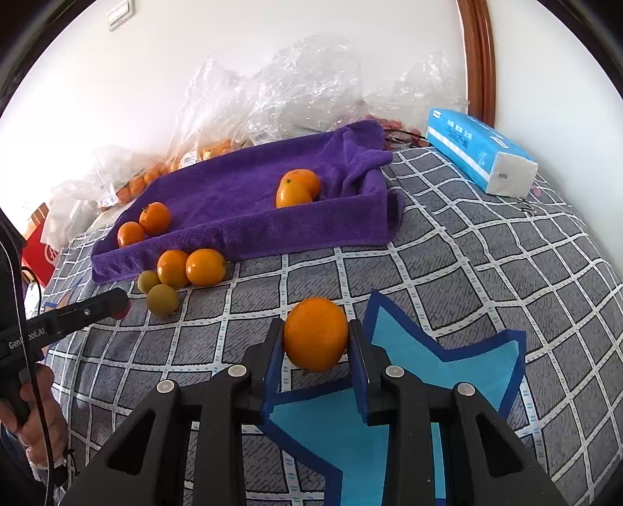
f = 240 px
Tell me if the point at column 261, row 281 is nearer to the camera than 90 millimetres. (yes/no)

No.

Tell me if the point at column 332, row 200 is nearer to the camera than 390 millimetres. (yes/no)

Yes.

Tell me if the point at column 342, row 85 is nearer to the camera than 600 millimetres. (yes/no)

Yes.

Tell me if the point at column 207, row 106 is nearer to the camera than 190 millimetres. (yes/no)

No.

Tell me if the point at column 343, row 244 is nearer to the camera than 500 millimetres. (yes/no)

Yes.

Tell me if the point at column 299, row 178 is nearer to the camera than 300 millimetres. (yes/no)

Yes.

